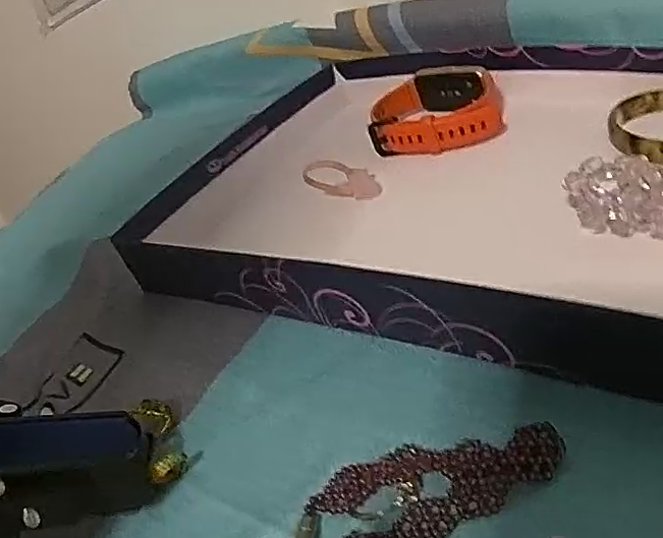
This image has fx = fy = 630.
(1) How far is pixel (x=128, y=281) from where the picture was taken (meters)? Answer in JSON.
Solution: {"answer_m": 0.314}
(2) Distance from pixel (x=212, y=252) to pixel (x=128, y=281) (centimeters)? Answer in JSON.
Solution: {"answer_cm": 10.3}
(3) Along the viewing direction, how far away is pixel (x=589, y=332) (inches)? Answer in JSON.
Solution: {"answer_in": 5.6}
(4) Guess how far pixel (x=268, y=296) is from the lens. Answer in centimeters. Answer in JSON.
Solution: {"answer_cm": 23.1}
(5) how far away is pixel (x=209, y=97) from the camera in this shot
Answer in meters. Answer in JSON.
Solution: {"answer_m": 0.577}
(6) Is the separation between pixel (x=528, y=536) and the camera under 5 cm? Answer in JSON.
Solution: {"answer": false}
